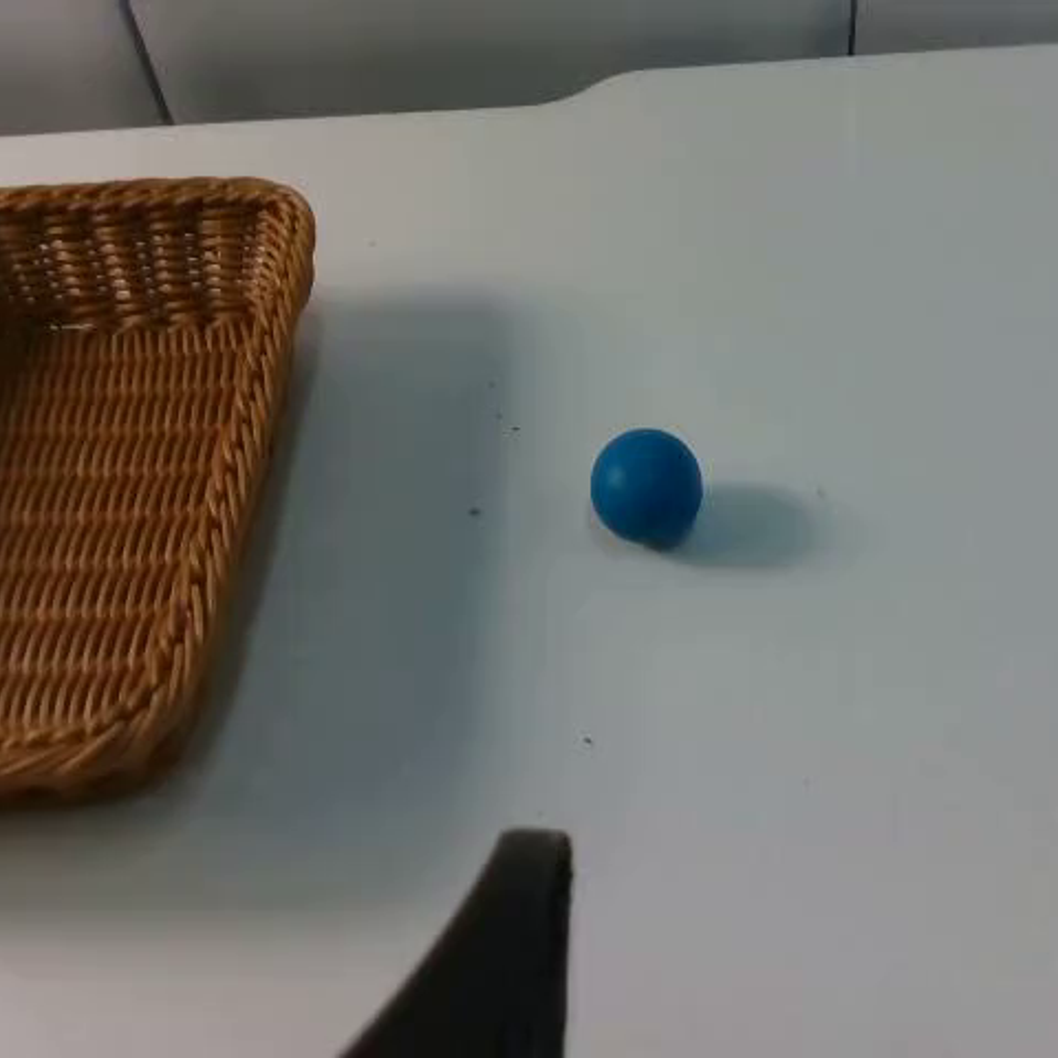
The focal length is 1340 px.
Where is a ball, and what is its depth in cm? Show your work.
Location: (646, 488)
Edges: (648, 428), (648, 547)
Size in the image = 547 - 428 = 119 px
Real size ≈ 4.3 cm
Distance = focal length · real size / size in the image = 1340 · 4.3 / 119 = 48.4 cm
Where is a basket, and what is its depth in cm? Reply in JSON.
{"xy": [76, 472], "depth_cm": 52.8}
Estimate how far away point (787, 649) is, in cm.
45.6
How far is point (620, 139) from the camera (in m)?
0.669
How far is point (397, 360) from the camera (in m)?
0.571
